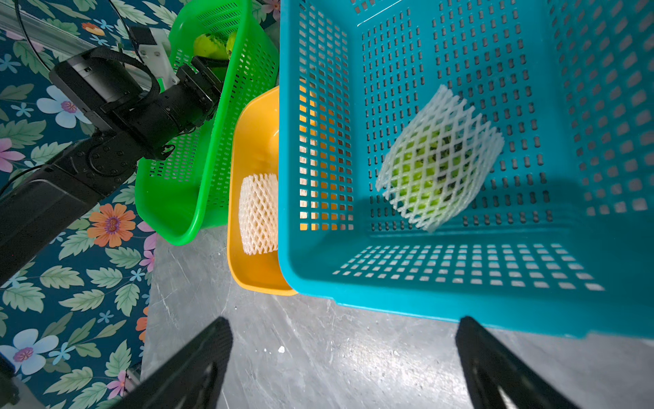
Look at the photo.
gripper approach offset of the yellow tray near <257, 276> ... 17.4 centimeters
gripper approach offset of the perforated blue basket near <539, 261> ... 5.7 centimeters
lateral correction for the yellow tray near <257, 276> ... Left 11.1 centimeters
the perforated blue basket near <539, 261> side-to-side offset from the gripper axis ... Right 13.2 centimeters
